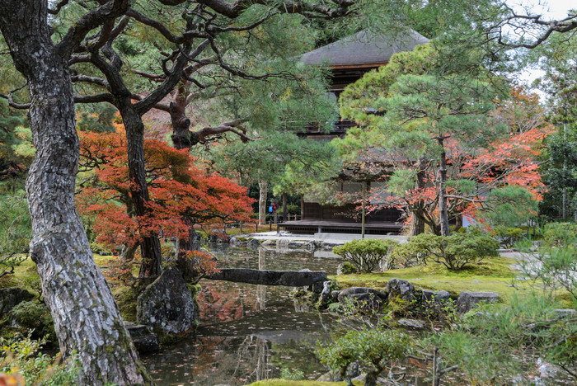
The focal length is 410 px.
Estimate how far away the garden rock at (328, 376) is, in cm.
407.8
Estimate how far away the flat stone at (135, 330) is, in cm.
546.1
